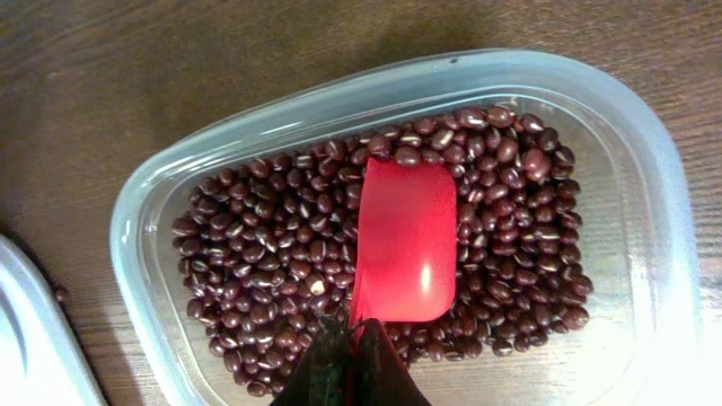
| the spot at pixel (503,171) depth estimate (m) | 0.12 |
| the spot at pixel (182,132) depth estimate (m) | 0.19 |
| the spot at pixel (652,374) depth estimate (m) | 0.16 |
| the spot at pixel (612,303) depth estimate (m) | 0.16 |
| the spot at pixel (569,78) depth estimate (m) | 0.14 |
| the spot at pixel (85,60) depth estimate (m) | 0.19 |
